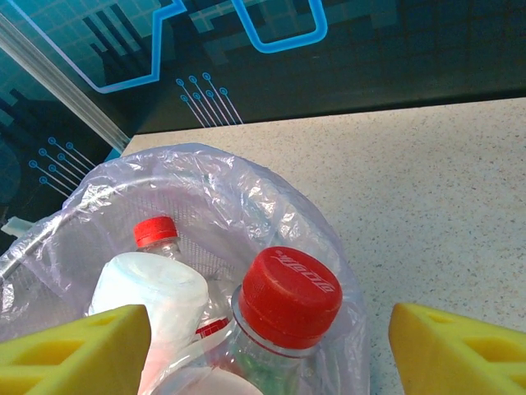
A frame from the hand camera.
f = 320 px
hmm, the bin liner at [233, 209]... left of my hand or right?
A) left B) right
A
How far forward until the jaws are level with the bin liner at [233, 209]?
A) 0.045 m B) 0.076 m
B
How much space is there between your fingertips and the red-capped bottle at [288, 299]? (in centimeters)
0.9 cm
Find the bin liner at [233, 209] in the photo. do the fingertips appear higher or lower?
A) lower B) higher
A
